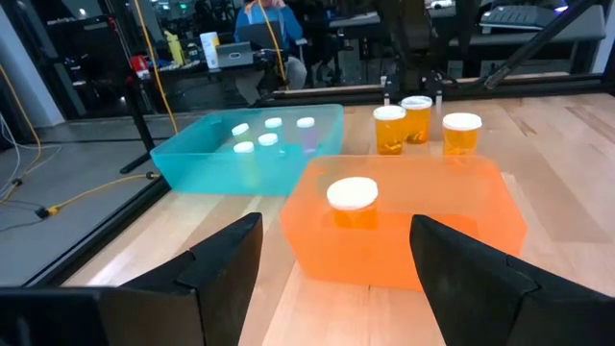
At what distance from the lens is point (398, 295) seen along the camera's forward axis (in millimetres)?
268

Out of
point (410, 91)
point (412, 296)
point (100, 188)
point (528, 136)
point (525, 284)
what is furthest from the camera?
point (100, 188)

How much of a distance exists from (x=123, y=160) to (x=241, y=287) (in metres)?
3.305

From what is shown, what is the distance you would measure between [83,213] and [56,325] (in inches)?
104.00

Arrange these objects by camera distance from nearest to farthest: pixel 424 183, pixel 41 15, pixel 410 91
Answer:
pixel 424 183, pixel 410 91, pixel 41 15

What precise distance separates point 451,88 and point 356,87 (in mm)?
226

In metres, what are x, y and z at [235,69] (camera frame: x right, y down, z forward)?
(-0.470, -0.674, 1.964)

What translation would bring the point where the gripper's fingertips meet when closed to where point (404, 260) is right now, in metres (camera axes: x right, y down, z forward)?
(0.067, 0.051, 0.147)

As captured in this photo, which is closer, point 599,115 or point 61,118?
point 599,115

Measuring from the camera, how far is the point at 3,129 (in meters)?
3.392

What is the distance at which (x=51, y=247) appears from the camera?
6.095 feet

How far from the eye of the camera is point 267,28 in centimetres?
210.0

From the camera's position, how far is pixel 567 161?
402mm

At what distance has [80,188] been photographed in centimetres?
247.9

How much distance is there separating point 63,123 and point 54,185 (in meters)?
1.723

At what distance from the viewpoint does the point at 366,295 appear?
10.69 inches

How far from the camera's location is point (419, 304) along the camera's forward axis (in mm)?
257

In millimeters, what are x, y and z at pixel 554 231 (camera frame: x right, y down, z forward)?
(243, 54, 305)

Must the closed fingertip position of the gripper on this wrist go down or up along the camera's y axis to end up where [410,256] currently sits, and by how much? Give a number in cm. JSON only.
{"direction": "down", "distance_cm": 4.5}

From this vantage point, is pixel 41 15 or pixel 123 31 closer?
pixel 123 31

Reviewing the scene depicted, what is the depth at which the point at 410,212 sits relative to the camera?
36.5 centimetres

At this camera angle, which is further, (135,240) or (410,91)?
(410,91)

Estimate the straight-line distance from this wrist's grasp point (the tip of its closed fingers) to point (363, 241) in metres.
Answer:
0.155

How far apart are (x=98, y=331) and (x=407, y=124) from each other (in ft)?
1.673

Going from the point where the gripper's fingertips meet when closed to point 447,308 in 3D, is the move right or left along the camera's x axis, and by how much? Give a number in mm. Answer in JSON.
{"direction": "right", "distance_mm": 26}

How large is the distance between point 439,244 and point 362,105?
0.661 meters

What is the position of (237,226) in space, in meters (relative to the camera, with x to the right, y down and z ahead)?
(-0.022, 0.015, 0.093)
